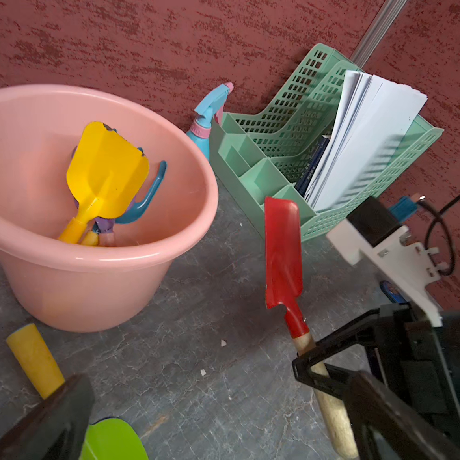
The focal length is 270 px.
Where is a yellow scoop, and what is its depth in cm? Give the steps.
Pixel: (107, 173)
Edge pixels: (81, 236), (121, 137)
Span in the image = √((121 − 81)² + (236 − 137)²) = 107 px
True span ≈ 11.5 cm
Distance = focal length × true span / span in the image = 270 × 11.5 / 107 = 29.0 cm
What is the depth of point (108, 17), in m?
0.452
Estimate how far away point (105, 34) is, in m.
0.469
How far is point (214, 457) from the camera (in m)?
0.286
